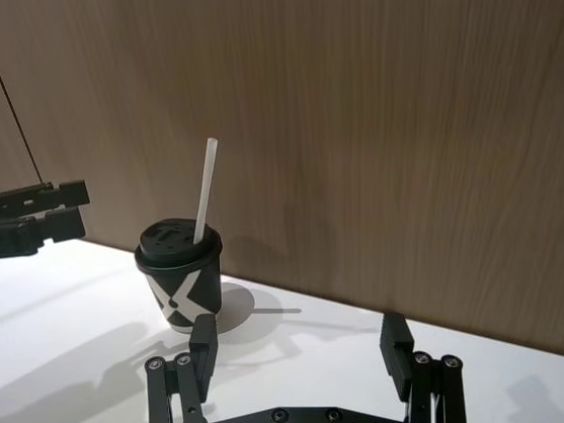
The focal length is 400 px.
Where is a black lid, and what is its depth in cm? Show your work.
Position in the image: (167, 247)
Edge pixels: (140, 242), (220, 242)
Span in pixels = 220 − 140 = 80 px
Real span ≈ 8.0 cm
Distance = focal length × real span ÷ span in pixels = 400 × 8.0 ÷ 80 = 40.0 cm
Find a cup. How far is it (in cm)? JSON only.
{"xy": [181, 268], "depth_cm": 38.1}
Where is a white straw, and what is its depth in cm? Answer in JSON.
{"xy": [202, 206], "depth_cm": 37.1}
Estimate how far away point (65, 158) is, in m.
0.572
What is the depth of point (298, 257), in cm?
46.1
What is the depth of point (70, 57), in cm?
47.1
